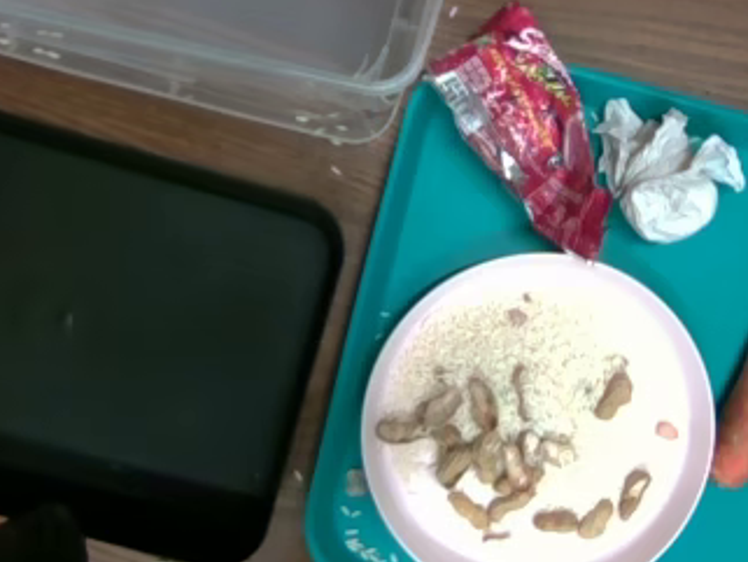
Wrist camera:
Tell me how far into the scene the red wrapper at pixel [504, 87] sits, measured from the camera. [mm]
384 millimeters
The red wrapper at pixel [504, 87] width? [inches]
2.2 inches
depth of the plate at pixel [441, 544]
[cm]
40.2 centimeters
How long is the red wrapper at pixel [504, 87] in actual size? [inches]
4.8 inches
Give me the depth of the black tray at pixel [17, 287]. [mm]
394 millimeters
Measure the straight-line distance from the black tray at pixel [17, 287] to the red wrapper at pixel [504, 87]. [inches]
10.8 inches
